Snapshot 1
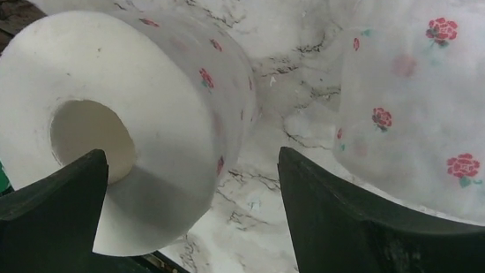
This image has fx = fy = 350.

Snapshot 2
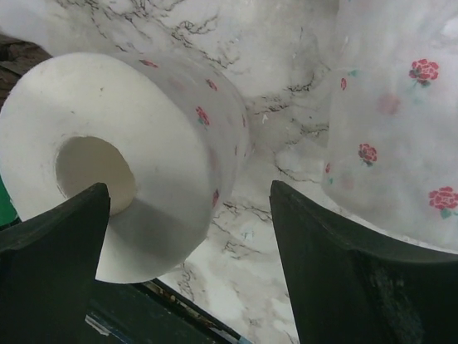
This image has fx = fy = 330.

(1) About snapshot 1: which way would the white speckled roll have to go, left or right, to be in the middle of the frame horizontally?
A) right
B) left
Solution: A) right
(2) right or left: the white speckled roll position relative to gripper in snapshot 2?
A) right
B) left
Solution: B) left
